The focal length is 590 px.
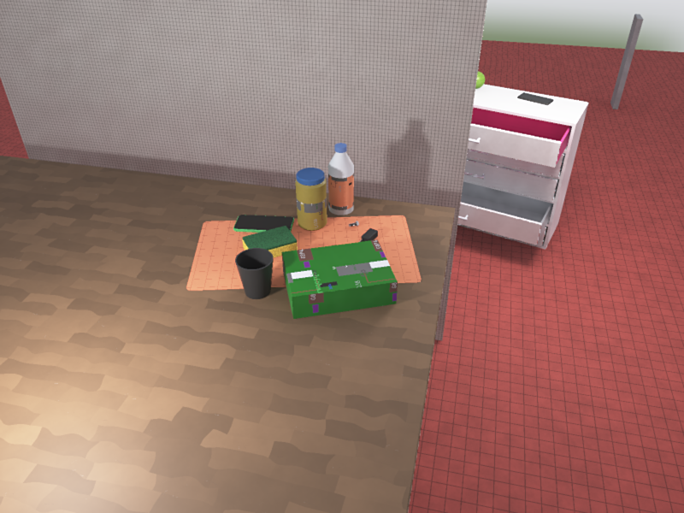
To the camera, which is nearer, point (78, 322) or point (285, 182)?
point (78, 322)

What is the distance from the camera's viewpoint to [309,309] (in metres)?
1.209

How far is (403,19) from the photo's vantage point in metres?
1.578

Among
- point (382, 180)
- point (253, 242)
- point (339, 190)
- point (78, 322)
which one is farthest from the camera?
point (382, 180)

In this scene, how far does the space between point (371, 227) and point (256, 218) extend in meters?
0.298

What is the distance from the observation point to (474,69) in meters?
1.610

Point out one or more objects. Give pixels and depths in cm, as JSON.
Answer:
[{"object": "jar", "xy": [311, 198], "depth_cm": 142.0}, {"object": "cup", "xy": [256, 278], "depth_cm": 122.2}, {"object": "box", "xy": [338, 279], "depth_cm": 122.4}, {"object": "sponge", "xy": [272, 241], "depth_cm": 138.7}]

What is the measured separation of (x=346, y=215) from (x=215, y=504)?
84.2 cm

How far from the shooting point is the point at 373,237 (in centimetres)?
143.4

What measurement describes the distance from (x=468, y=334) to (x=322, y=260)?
1.131 meters

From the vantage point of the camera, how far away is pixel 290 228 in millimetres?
1475

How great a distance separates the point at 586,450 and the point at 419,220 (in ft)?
3.078

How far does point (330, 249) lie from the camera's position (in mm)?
1311

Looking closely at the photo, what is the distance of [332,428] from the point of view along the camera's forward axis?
3.257 feet

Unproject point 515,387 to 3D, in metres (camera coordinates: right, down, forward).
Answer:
(0.597, 0.452, 2.024)

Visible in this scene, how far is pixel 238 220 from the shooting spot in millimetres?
1509

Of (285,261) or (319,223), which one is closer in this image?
(285,261)

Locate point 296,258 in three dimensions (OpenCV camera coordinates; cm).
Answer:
(-10.0, 0.5, 128.3)
